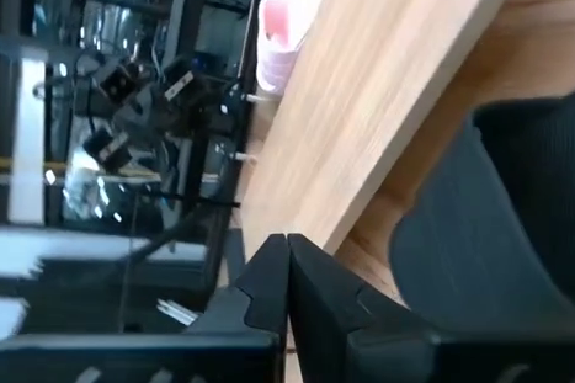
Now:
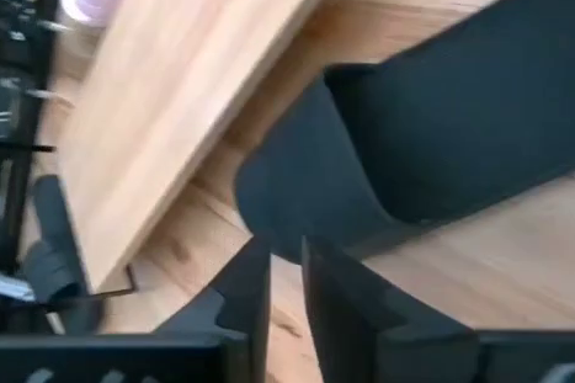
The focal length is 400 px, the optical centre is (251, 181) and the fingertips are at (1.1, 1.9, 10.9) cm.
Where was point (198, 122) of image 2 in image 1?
[356, 173]
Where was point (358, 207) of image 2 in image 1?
[515, 268]
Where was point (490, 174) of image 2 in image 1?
out of view
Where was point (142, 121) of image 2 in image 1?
[307, 175]
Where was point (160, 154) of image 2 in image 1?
[322, 205]
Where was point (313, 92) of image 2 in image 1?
[463, 136]
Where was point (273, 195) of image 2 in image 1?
[429, 253]
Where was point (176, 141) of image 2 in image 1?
[336, 193]
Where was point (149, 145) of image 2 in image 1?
[313, 198]
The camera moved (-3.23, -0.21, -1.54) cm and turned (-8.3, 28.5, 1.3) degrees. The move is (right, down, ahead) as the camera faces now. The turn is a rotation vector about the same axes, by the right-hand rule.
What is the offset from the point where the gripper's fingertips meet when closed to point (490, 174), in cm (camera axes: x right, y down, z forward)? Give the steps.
In image 1: out of view, so can't triangulate
Depth ≈ 19.5 cm
Right of the camera ≈ 11.8 cm
Down from the camera ≈ -0.3 cm
From the fingertips = (right, down, depth) − fingertips = (11.8, -0.3, 19.5) − (1.1, 1.9, 10.9) = (10.7, -2.2, 8.6) cm
Would the fingertips close on that exact spot? no
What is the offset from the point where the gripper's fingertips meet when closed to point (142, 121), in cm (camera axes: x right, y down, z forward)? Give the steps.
In image 1: (307, 175)
Lens distortion: small
Corrected for the turn = (307, 175) rotated by (8.3, -28.5, -1.3) degrees = (99, 114)
Disparity in x = 99 − 142 = -43 px
Pixels from centre = 99 − 251 = -152 px
Depth = (focal length × move right − pixels from centre × move ahead) ÷ disparity = (400 × (-3.23) − (-152) × (-1.54)) ÷ (-43) = (-1292 − 234.08) ÷ (-43) = -1526.08 ÷ (-43) = 35.5 cm
Right of the camera = (x − centre x) × depth ÷ focal length = (142 − 251) × 35.5 ÷ 400 = -9.7 cm
Down from the camera = (y − centre y) × depth ÷ focal length = (121 − 181) × 35.5 ÷ 400 = -5.3 cm
From the fingertips = (right, down, depth) − fingertips = (-9.7, -5.3, 35.5) − (1.1, 1.9, 10.9) = (-10.8, -7.2, 24.6) cm
Would the fingertips close on that exact spot? no
